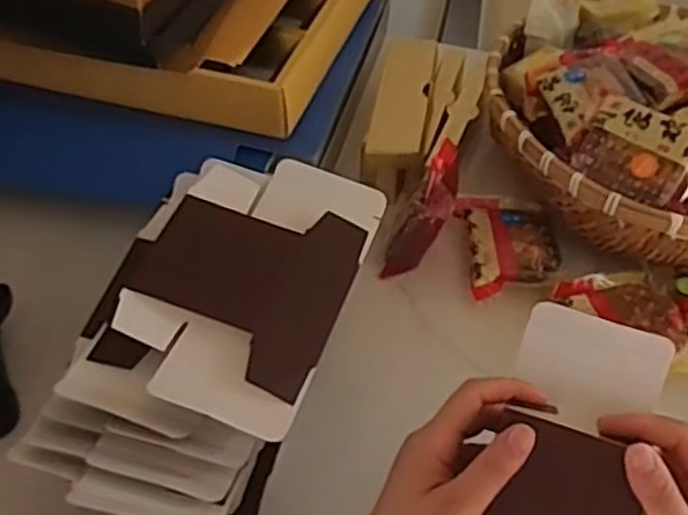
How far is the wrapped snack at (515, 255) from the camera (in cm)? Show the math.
Edge pixels: (480, 196), (480, 301)
Real size: about 9.1 cm
Apparent size = 301 - 196 = 105 px
Focal length: about 770 px
Distance from the camera = focal length * real size / apparent size = 770 * 9.1 / 105 = 66.7 cm
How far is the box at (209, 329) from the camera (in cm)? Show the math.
Edge pixels: (291, 159), (186, 410)
Real size: about 18.1 cm
Apparent size = sqrt((291 - 186)^2 + (410 - 159)^2) = 272 px
Distance from the camera = focal length * real size / apparent size = 770 * 18.1 / 272 = 51.2 cm
